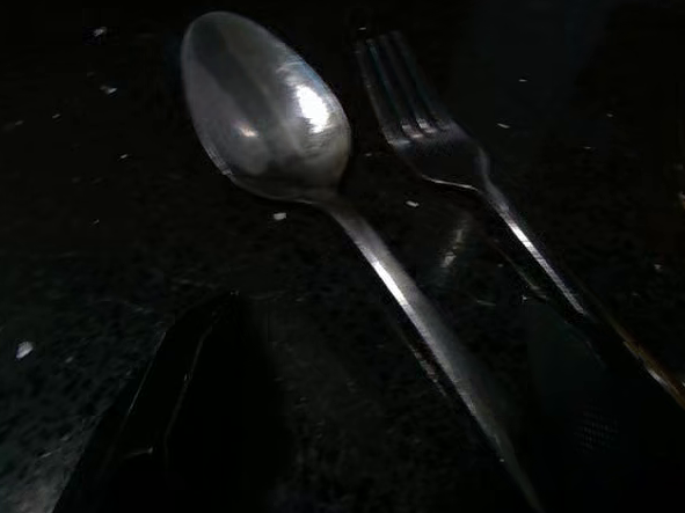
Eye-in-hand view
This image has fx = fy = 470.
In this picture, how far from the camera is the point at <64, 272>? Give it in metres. Looks like 0.112 m.
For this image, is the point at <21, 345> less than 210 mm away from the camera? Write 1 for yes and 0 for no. 1
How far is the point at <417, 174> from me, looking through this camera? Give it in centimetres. I'd say 12.8 cm.
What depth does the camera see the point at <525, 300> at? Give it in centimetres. It's about 10.7 cm away.
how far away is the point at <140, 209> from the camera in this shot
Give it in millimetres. The depth is 120 mm.
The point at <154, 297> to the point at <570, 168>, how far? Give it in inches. Best guess: 4.6 in.
